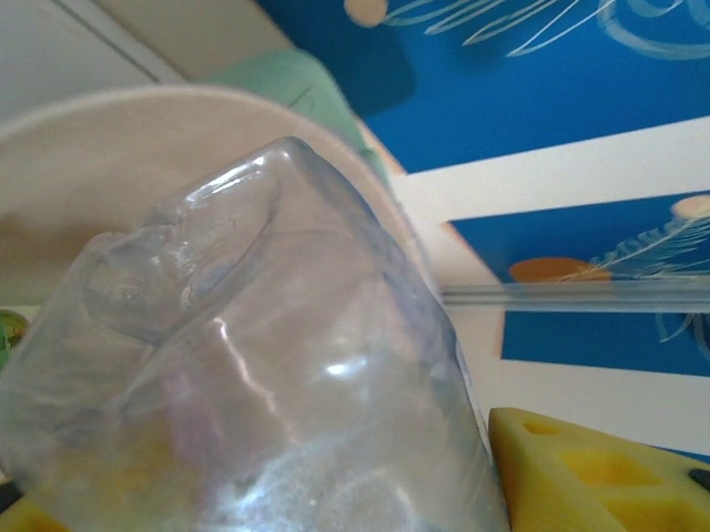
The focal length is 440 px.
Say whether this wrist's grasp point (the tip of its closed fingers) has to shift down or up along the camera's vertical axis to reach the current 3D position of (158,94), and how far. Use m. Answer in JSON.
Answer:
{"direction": "up", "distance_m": 0.084}

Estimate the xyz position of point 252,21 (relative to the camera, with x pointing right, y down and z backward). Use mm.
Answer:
(-94, -223, -396)

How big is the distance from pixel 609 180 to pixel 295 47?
374 millimetres

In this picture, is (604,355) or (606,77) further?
(604,355)

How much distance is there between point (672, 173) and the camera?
0.463 meters

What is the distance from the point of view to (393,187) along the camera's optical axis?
0.608 metres

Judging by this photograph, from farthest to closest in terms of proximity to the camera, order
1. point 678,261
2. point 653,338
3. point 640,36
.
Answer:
point 653,338 > point 678,261 > point 640,36

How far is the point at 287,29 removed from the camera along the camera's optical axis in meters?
0.396

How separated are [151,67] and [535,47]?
0.364 m

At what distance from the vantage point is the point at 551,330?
0.790 meters

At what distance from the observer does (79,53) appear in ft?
1.256

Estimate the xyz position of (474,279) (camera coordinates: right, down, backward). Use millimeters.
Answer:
(232, 28, -854)

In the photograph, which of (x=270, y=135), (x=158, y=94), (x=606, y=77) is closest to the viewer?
(x=158, y=94)

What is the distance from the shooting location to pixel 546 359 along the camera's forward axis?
2.545 feet

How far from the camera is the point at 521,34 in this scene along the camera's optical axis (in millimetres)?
354

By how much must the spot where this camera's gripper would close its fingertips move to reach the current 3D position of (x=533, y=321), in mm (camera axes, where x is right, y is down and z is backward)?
(331, 71, -722)

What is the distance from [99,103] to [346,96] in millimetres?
384

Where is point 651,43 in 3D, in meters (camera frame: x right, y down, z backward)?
(0.231, -0.173, -0.337)

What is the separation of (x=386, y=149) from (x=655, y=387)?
0.556m

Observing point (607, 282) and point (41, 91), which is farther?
point (607, 282)

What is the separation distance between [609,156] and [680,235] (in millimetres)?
201

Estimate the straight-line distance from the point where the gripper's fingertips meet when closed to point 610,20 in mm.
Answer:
374

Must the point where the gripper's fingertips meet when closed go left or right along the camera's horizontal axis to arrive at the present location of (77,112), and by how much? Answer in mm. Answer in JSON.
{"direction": "left", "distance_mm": 71}

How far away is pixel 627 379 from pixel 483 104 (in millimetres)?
530

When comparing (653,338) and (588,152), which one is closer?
(588,152)

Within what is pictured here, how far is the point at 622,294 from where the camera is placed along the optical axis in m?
0.726

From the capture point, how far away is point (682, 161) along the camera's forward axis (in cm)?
44.3
